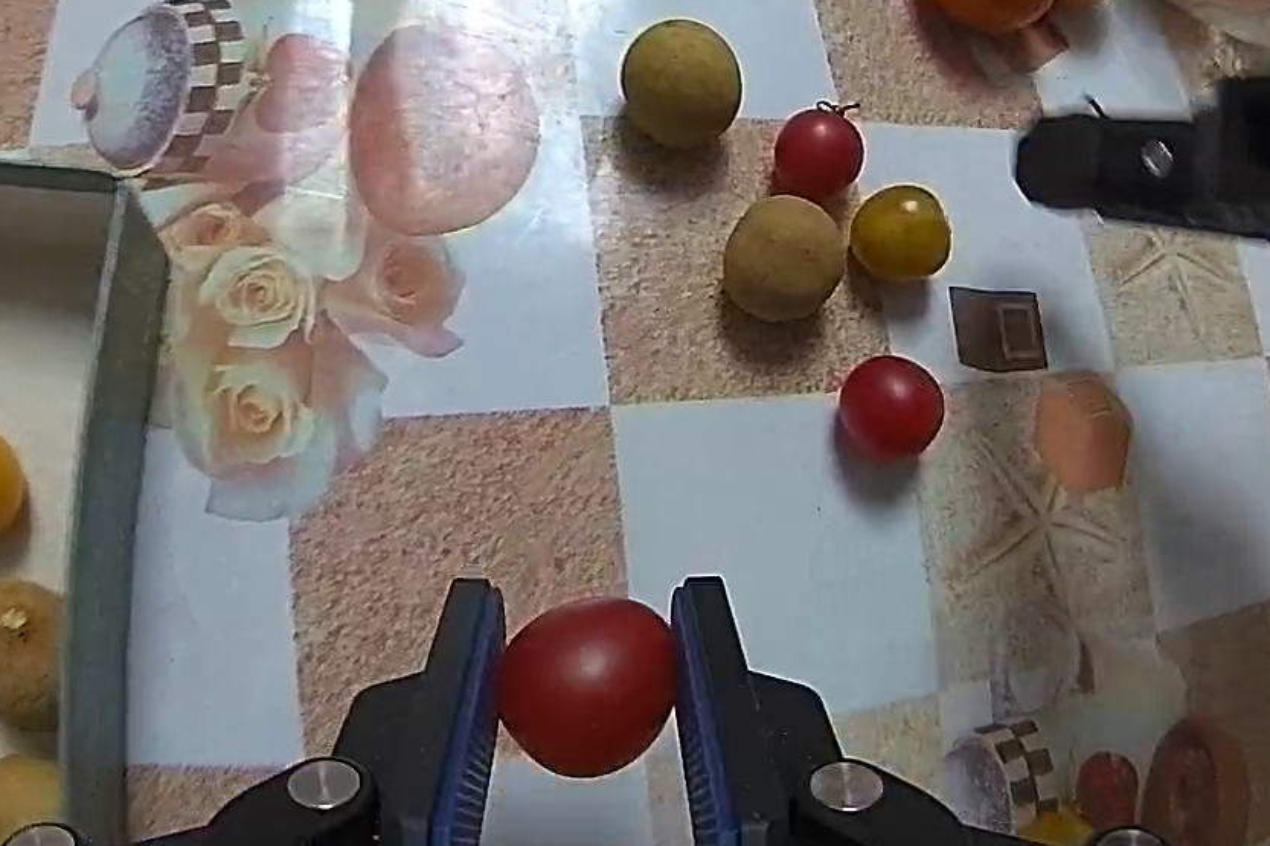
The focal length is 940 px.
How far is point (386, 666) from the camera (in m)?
0.17
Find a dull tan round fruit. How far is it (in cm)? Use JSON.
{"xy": [8, 633], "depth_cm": 13.2}
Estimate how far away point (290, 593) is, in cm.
16.7
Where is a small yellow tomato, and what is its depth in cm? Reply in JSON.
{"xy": [897, 235], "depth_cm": 18.9}
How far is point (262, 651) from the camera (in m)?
0.16
